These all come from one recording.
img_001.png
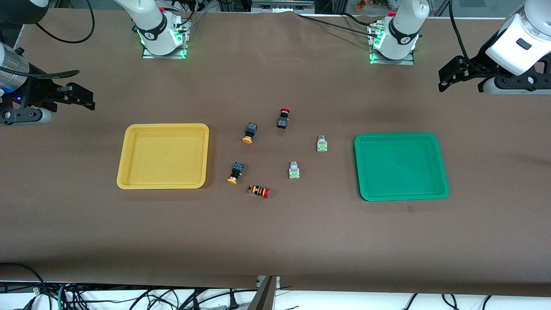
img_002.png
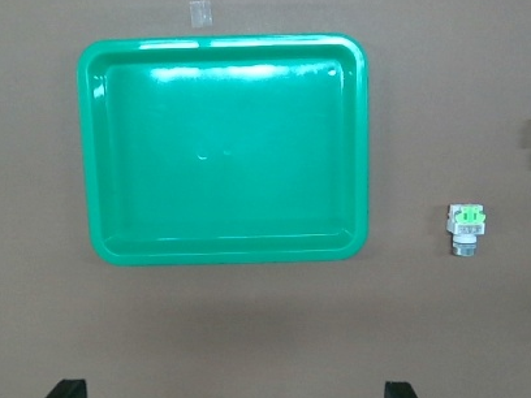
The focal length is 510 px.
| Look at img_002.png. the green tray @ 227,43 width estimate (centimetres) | 32.7 |
